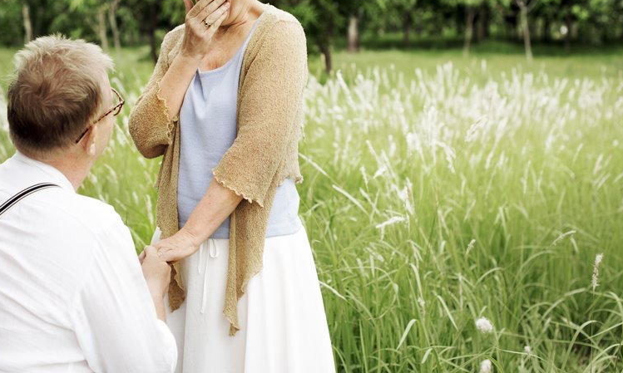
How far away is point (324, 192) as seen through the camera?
4645 millimetres

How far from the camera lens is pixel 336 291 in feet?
9.55

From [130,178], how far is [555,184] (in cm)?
290

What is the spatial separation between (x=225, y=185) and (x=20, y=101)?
619 mm

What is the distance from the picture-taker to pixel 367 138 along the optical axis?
466cm

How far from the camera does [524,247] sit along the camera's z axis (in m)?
4.15

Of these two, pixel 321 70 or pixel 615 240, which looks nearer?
pixel 615 240

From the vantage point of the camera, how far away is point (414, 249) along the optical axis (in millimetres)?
3052

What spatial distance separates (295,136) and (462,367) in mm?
1215

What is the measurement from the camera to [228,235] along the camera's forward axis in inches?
85.5

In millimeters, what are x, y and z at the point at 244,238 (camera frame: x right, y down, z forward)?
(-199, 154, 2124)

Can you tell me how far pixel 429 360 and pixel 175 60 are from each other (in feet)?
5.23

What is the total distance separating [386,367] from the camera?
2889 mm

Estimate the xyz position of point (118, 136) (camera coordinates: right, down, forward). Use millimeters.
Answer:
(-1420, -367, 5209)

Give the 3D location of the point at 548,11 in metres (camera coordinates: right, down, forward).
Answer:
(12.17, -9.02, 37.50)

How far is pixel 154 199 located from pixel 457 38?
133 feet

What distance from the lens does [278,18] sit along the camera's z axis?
2077mm

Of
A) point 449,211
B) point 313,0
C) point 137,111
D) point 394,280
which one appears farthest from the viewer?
point 313,0

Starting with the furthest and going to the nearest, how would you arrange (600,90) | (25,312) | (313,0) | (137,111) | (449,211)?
1. (313,0)
2. (600,90)
3. (449,211)
4. (137,111)
5. (25,312)

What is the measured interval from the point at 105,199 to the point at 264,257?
7.97 ft

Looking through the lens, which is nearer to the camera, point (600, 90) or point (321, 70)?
point (600, 90)

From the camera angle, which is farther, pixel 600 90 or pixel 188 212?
pixel 600 90

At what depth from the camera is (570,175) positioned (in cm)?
496
